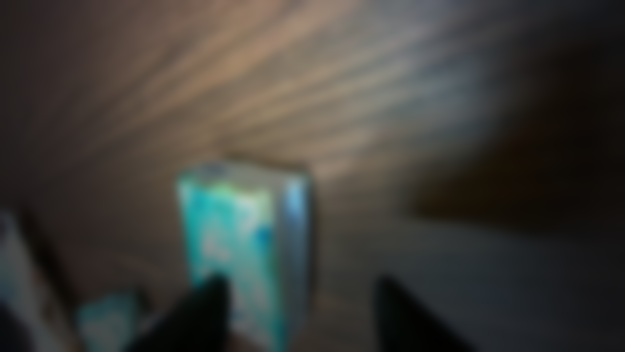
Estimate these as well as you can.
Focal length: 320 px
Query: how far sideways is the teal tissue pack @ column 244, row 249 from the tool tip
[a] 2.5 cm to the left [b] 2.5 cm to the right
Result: a
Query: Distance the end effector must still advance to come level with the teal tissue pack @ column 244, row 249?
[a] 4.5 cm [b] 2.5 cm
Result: b
